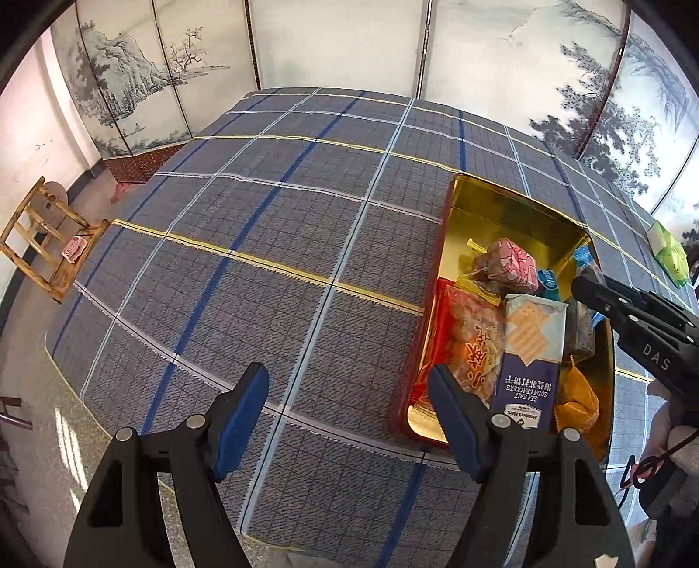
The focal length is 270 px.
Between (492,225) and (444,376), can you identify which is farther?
(492,225)

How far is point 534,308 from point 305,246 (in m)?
0.201

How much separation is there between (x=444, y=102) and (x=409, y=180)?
19.78 inches

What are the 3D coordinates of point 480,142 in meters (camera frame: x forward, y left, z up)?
(0.359, -0.224, 0.261)

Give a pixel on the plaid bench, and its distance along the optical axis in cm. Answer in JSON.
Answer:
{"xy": [262, 245], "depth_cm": 24.1}

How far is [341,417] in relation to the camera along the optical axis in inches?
6.70

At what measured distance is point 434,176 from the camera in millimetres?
298

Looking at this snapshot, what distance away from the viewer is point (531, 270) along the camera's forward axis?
0.593ft

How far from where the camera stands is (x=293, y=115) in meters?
0.390

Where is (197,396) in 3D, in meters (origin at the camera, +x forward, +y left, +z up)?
(0.173, 0.115, -0.076)

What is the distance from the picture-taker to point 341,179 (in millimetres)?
289

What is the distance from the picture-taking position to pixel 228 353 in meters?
0.191

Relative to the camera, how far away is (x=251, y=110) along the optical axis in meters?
0.419

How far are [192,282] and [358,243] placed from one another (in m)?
0.160

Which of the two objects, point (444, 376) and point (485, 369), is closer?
point (444, 376)

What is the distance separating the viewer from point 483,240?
24.8cm

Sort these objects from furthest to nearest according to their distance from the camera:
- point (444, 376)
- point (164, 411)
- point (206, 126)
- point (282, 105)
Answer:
point (206, 126) > point (282, 105) > point (164, 411) > point (444, 376)

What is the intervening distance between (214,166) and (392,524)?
44.2 centimetres
